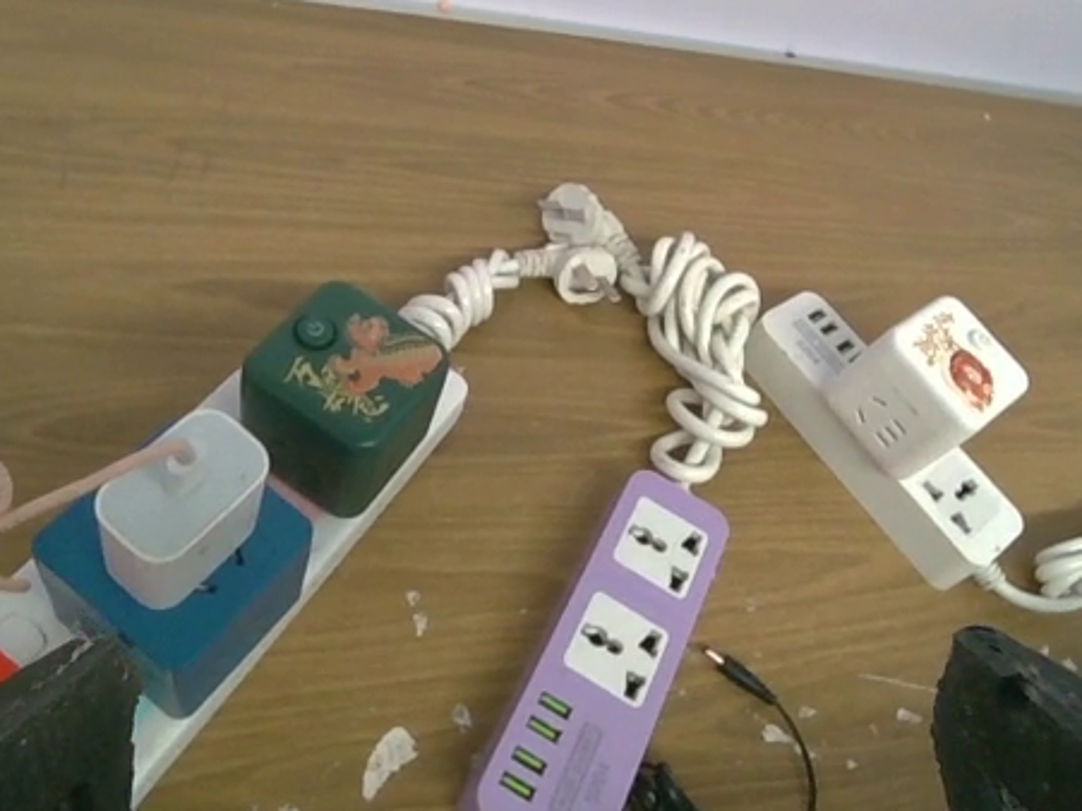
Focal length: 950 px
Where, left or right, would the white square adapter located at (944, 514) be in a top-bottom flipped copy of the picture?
right
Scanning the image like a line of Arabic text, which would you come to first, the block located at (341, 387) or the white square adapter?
the white square adapter
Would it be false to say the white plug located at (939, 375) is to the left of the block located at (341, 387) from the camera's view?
yes
